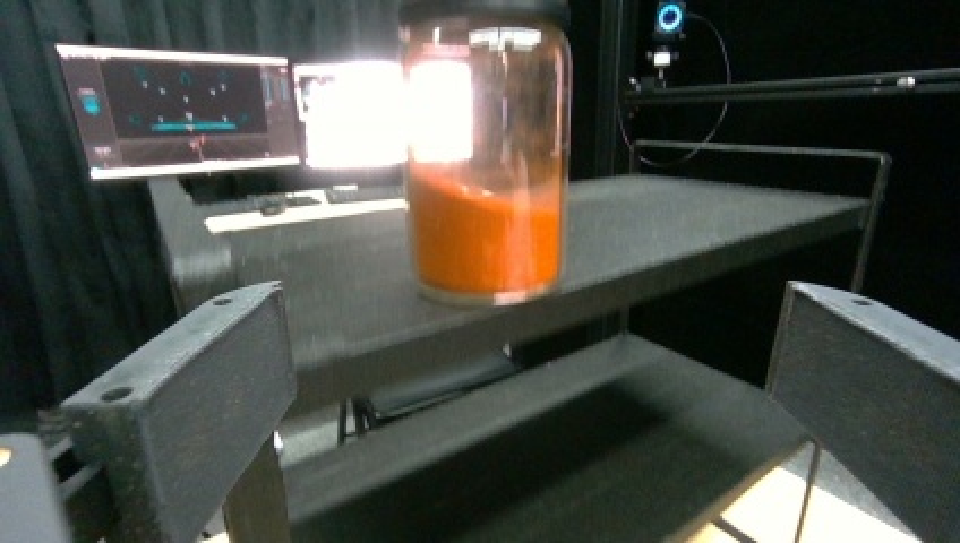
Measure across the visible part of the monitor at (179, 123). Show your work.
True size ≈ 39.5 cm
Edge pixels: (175, 53), (183, 173)
Apparent size = sqrt((183 - 175)^2 + (173 - 53)^2) = 120 px
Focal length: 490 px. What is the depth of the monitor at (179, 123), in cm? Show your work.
Distance = focal length * true size / apparent size = 490 * 39.5 / 120 = 161.3 cm
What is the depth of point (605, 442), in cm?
31.6
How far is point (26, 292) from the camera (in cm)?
170.8
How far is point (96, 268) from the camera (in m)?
1.833
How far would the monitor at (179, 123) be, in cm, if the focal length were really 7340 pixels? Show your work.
Distance = focal length * true size / apparent size = 7340 * 39.5 / 120 = 2416.1 cm
